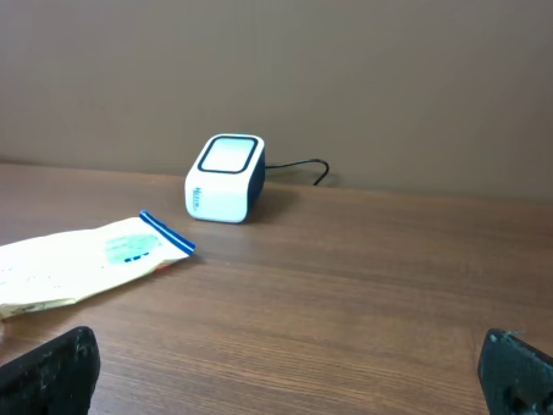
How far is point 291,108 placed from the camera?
0.601m

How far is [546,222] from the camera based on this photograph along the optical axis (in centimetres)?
49.8

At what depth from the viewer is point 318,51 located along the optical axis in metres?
0.554

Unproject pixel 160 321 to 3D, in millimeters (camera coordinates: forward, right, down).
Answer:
(369, -106, 105)

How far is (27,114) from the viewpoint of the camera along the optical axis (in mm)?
739

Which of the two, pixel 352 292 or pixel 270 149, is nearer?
pixel 352 292

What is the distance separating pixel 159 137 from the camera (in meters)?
0.685

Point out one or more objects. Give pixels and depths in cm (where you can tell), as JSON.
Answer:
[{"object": "cable", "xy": [310, 164]}, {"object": "scanner", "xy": [227, 177], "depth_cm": 51.9}, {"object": "pouch", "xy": [62, 270], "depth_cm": 40.0}]

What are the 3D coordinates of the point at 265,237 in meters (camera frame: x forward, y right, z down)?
(0.496, -0.013, 0.037)

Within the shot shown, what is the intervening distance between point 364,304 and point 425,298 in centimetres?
6.2

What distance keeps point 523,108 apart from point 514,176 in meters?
0.099

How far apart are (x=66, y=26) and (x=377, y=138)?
528mm

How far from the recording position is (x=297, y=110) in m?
0.600

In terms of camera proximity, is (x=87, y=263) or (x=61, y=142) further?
(x=61, y=142)

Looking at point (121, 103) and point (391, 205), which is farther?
point (121, 103)

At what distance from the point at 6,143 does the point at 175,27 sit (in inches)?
17.46

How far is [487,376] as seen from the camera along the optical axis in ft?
0.296

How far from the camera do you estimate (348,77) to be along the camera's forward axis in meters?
0.558
